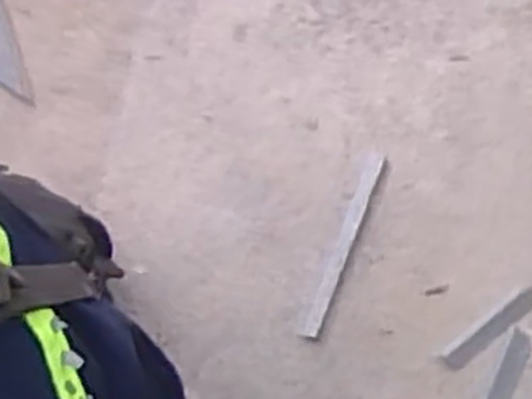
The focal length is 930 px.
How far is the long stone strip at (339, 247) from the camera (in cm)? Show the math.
Endpoints: (379, 153), (305, 339)
Real size ≈ 17.7 cm
Size in the image = √((379 - 305)² + (339 - 153)²) = 200 px
Distance = focal length · real size / size in the image = 930 · 17.7 / 200 = 82.3 cm
